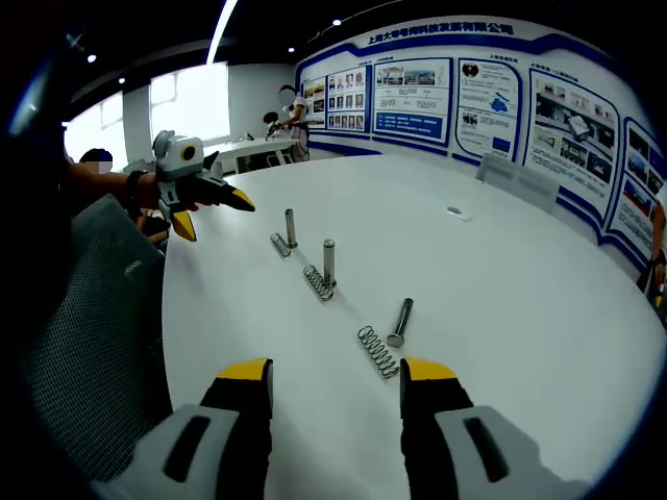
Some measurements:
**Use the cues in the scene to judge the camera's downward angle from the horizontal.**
33 deg

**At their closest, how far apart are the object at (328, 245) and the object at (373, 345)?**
6.7 cm

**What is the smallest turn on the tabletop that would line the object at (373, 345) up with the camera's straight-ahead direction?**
23 deg

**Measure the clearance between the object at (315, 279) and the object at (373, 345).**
5.4 cm

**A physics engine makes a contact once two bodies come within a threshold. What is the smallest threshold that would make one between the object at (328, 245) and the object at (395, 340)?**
8.2 cm

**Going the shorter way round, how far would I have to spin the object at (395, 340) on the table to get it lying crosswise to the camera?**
65 deg

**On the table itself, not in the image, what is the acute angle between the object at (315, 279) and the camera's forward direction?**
30 deg

